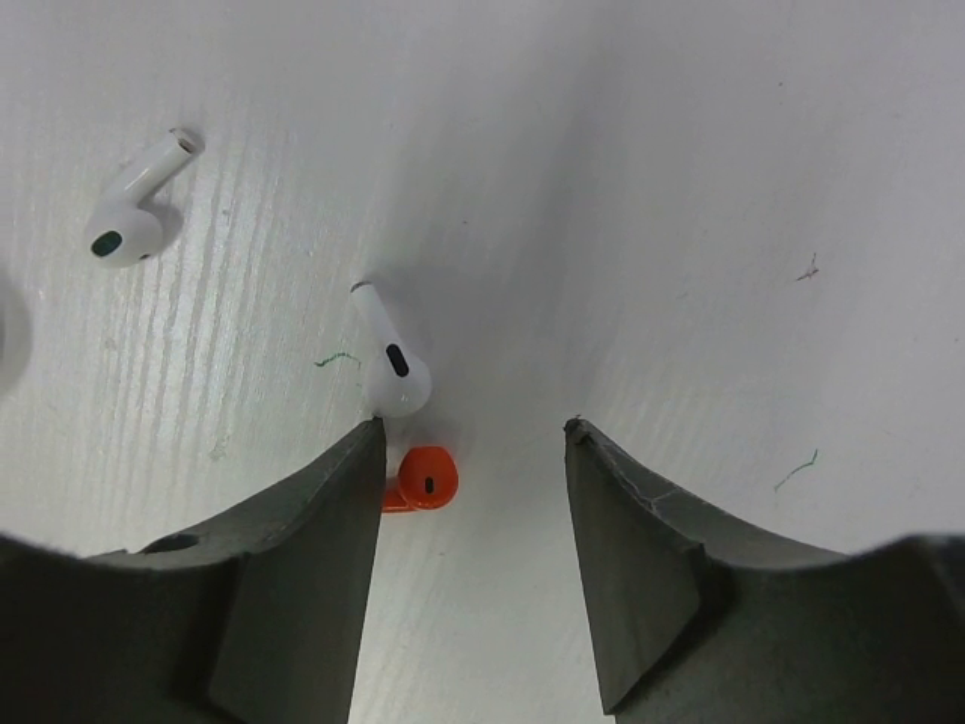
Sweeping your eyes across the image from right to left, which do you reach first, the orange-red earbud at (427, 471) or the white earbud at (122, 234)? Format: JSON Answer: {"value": "the orange-red earbud"}
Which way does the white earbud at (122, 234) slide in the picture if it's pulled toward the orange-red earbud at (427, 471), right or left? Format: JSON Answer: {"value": "right"}
